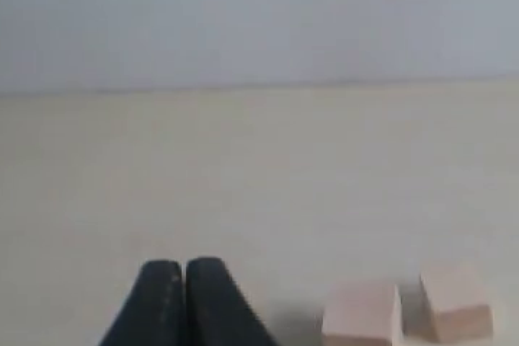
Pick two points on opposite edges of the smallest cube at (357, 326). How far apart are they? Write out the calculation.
True size ~ 5.6 cm
Edges: (321, 329), (401, 323)
Apparent size = sqrt((401 - 321)**2 + (329 - 323)**2) = 80 px
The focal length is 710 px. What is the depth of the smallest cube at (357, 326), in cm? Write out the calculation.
Distance from the camera = focal length * true size / apparent size = 710 * 5.6 / 80 = 49.7 cm
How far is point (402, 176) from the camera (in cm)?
68.6
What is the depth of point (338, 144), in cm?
75.3
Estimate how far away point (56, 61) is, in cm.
97.1
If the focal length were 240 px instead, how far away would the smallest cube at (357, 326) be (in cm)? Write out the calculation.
Distance from the camera = focal length * true size / apparent size = 240 * 5.6 / 80 = 16.8 cm
